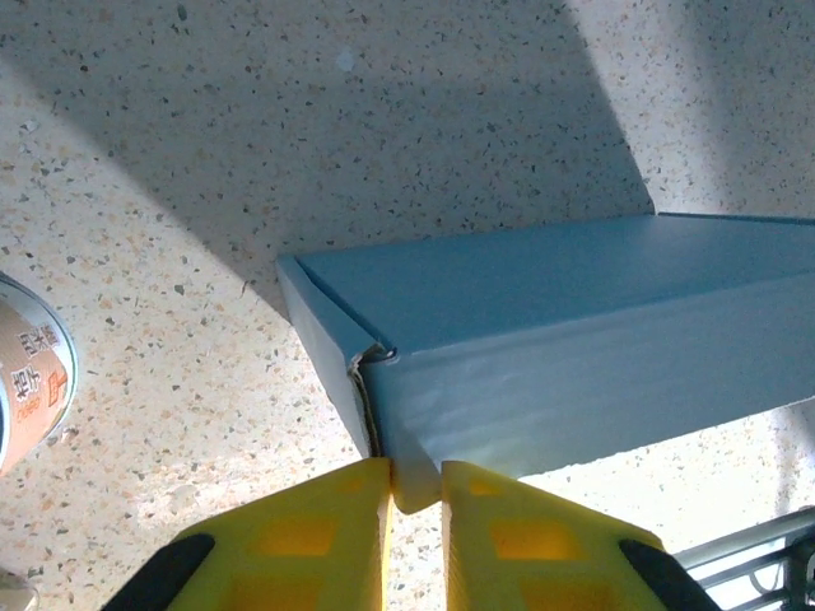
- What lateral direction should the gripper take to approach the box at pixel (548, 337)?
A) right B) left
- A
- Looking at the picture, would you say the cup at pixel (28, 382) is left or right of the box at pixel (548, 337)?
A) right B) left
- B
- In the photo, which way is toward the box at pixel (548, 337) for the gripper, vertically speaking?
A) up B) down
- A
